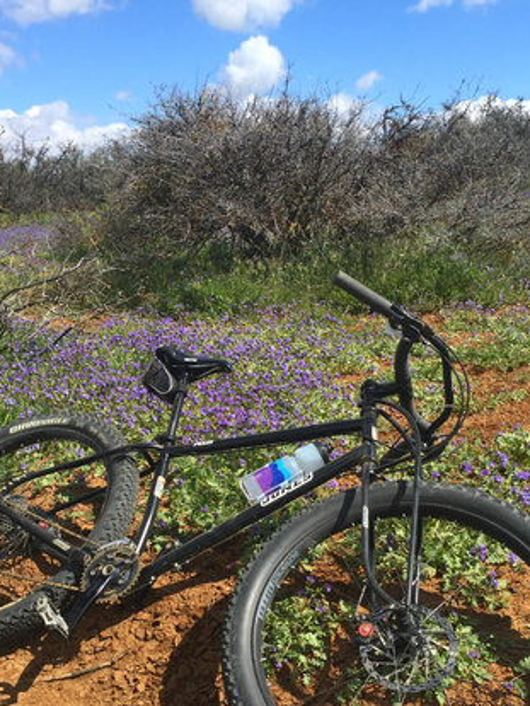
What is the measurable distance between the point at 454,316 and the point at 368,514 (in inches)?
259

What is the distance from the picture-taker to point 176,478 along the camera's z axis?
443cm

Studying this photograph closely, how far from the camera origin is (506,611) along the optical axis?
3.18 metres

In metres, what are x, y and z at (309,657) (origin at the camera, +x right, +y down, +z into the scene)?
(0.23, 1.56, 3.06)

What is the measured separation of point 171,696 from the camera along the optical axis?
3039mm

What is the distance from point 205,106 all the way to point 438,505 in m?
12.8

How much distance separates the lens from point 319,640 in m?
3.11

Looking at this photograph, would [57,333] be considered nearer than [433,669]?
No

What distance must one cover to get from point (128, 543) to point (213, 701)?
907 mm

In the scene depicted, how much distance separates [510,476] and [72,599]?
2.96 meters

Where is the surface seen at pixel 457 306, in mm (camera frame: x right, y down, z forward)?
(2824, -668, 9342)

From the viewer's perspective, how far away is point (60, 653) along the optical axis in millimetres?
3317

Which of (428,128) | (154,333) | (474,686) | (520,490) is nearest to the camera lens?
(474,686)

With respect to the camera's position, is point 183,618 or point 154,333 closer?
point 183,618

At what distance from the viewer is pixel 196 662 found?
3168 mm

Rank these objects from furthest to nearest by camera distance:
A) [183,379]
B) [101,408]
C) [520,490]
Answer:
[101,408] → [520,490] → [183,379]

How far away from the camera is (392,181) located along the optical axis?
12.8 meters

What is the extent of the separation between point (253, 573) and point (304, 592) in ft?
2.47

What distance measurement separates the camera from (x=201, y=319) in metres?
9.05

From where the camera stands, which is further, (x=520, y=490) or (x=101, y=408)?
(x=101, y=408)

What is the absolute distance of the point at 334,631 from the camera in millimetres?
3151

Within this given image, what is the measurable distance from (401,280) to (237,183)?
12.8 ft

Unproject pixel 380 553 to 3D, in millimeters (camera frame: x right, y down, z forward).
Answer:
(652, 1128, 3429)
